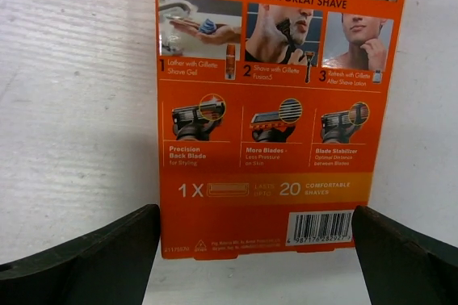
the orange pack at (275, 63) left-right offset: Right 0.010 m
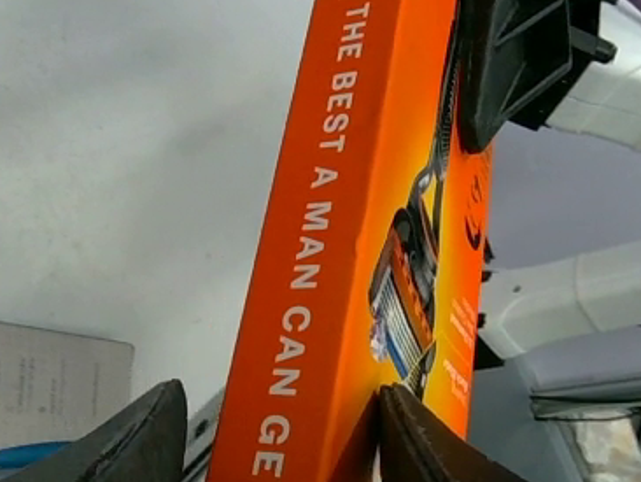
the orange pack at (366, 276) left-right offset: Right 0.017 m
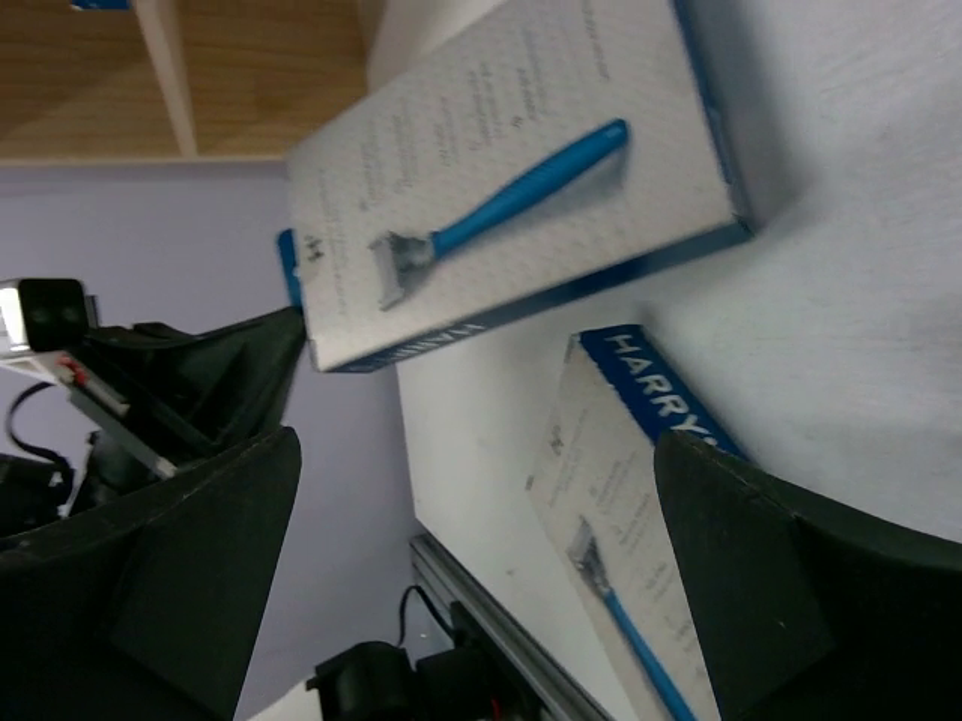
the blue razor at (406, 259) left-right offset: Left 0.026 m
